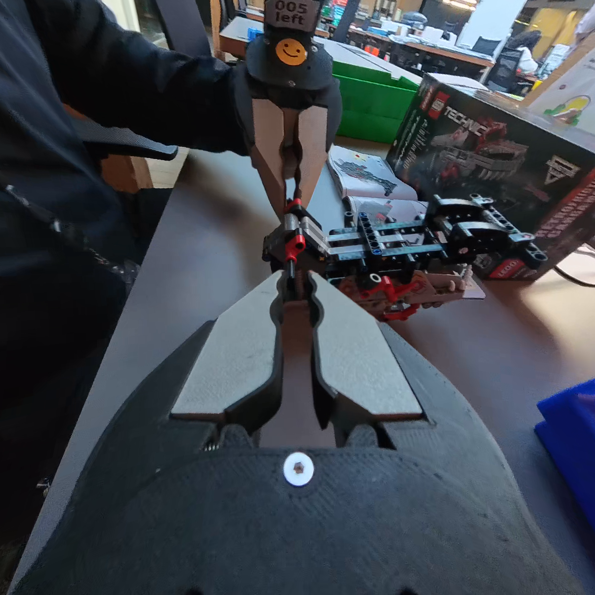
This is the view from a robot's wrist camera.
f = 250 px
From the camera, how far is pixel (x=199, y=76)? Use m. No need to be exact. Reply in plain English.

Seen from the camera, pixel (x=199, y=76) lies at a depth of 0.28 m.

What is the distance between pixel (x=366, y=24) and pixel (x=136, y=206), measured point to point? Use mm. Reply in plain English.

distance from pixel (x=366, y=24) to pixel (x=136, y=206) is roughly 5907 mm

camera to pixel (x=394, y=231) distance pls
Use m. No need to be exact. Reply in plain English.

In camera coordinates, pixel (x=394, y=231) has a depth of 0.19 m.

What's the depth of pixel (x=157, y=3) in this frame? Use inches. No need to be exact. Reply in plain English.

Relative to the camera, pixel (x=157, y=3) sits at a depth of 36 in.

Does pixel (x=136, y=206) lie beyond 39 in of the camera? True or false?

false

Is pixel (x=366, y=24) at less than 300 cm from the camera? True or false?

false

